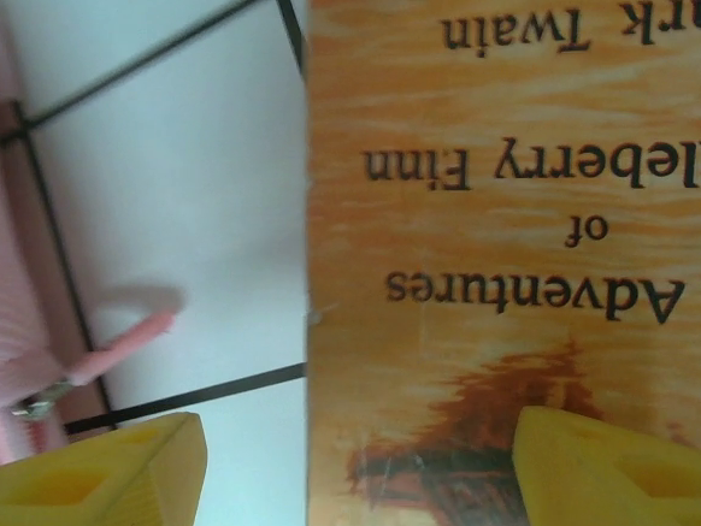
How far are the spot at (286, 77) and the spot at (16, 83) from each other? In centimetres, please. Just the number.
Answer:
9.9
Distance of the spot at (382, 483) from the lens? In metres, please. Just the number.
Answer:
0.096
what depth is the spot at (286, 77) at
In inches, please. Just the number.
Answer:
5.0
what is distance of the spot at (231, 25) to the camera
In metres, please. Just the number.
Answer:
0.130
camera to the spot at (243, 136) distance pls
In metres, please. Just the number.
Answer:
0.131
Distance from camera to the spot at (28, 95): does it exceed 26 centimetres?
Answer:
no
